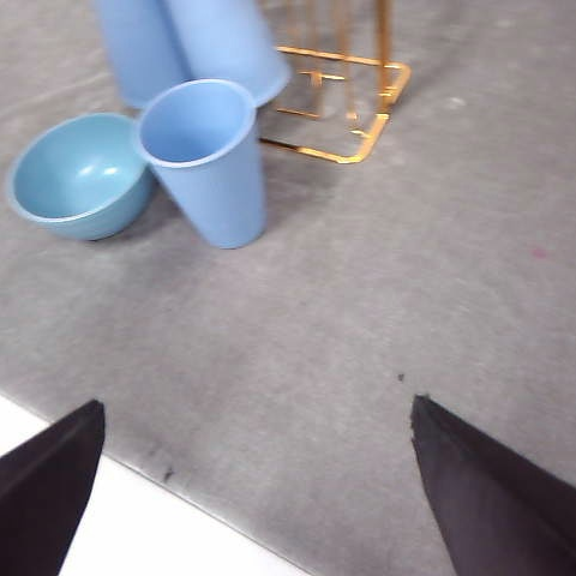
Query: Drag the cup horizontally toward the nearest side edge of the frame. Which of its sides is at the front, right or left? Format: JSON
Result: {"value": "left"}
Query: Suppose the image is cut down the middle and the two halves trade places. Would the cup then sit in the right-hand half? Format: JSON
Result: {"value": "yes"}
